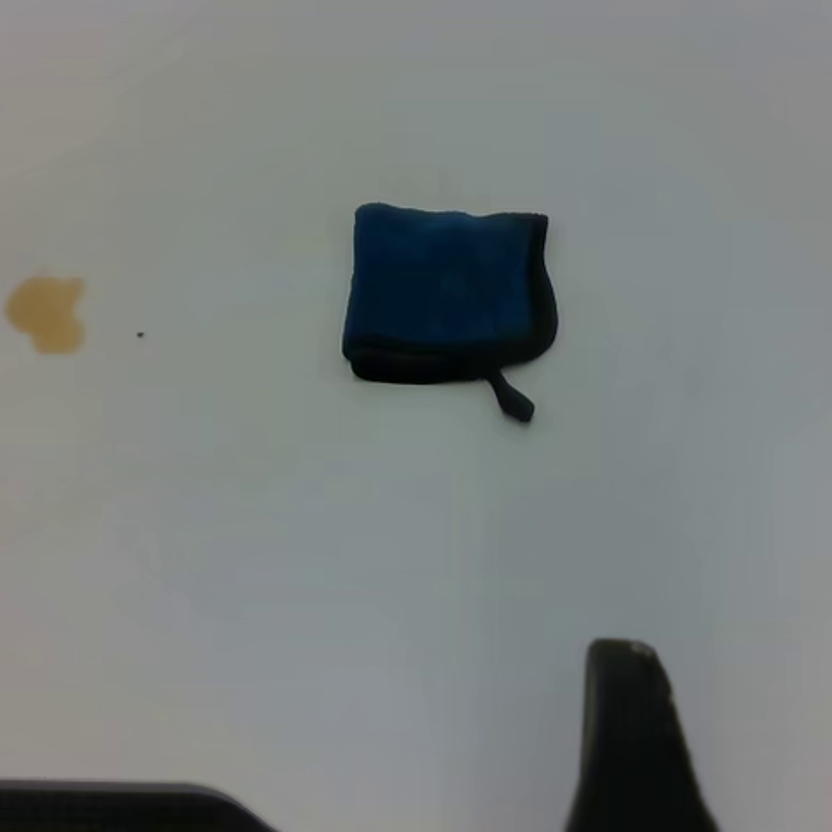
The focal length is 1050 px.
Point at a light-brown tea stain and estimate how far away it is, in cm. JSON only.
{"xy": [47, 314], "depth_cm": 59.8}
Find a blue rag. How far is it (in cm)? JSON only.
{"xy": [444, 292], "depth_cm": 58.4}
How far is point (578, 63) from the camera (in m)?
0.708
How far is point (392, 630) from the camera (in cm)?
49.5
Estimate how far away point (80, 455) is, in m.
0.548
